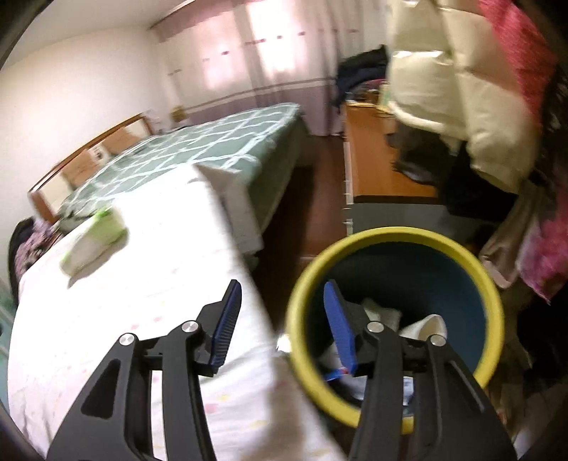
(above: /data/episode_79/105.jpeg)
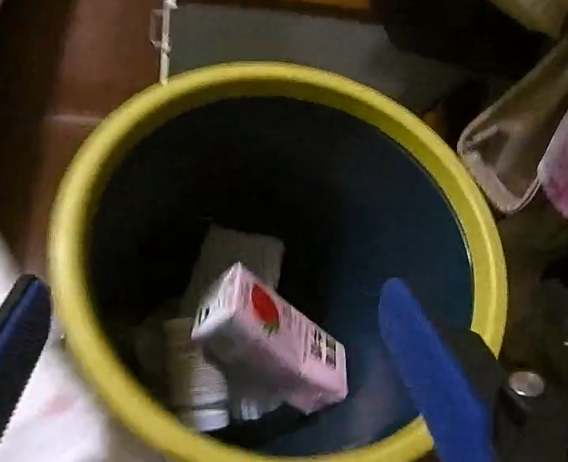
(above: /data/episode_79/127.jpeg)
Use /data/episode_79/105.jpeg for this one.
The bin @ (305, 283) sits 22 centimeters from the camera.
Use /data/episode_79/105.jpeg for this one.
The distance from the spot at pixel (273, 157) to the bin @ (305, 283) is 107 centimeters.
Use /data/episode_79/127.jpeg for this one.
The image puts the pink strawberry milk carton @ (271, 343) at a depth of 31 centimeters.
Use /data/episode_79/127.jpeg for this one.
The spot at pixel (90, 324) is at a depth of 19 centimeters.
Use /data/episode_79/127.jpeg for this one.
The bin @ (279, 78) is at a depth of 28 centimeters.
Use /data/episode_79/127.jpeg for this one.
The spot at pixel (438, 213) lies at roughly 29 centimeters from the camera.
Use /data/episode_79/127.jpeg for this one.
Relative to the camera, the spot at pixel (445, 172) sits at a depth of 28 centimeters.
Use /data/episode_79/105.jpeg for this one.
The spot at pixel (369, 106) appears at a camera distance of 138 centimeters.
